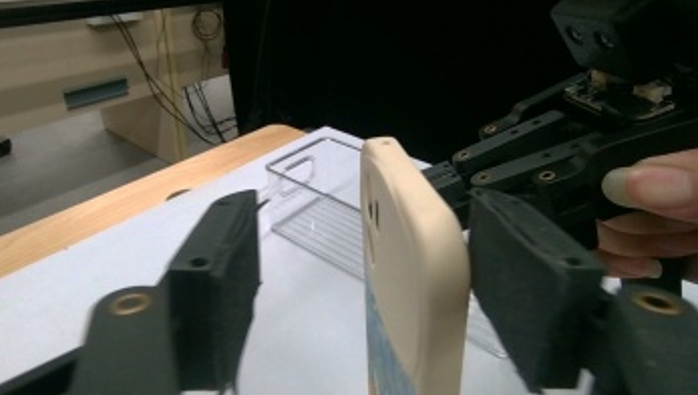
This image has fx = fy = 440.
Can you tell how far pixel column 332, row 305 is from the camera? roughly 37 cm
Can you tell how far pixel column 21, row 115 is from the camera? roughly 122 cm
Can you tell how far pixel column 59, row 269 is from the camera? roughly 37 cm
